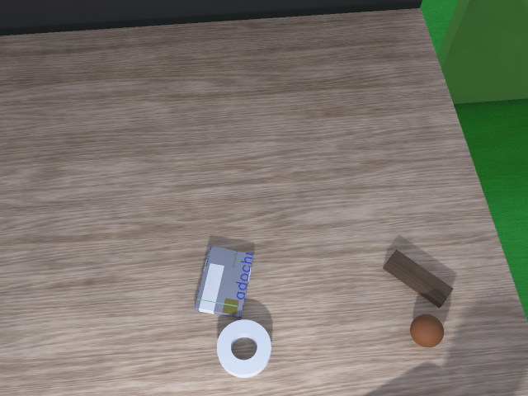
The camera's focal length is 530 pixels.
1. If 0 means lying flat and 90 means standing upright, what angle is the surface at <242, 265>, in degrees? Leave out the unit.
0
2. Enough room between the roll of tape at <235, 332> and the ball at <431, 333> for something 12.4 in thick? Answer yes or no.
No.
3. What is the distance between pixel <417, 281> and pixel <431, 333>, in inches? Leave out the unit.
3.1
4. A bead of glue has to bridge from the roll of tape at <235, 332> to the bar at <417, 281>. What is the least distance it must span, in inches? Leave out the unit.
7.1
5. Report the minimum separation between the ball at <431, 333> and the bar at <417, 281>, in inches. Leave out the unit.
0.9
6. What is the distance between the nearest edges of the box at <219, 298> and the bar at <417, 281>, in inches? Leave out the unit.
6.8
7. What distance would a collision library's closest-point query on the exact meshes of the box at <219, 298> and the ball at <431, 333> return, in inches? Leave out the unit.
8.2
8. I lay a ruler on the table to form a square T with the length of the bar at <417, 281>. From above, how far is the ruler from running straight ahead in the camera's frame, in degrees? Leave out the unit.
39
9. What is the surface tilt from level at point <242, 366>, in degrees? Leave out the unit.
0
